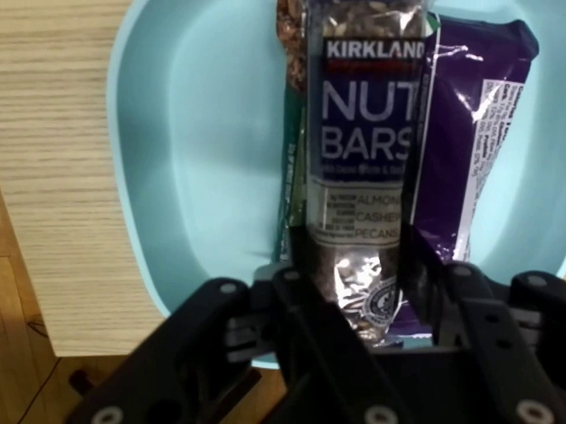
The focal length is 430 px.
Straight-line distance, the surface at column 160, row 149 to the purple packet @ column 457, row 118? 11.6cm
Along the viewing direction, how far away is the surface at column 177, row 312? 10.9cm
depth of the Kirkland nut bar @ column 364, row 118 13.3cm
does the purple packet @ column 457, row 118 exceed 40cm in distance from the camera No
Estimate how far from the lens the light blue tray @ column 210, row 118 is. 17.8cm
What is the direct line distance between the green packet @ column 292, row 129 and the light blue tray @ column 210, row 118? 3.5cm
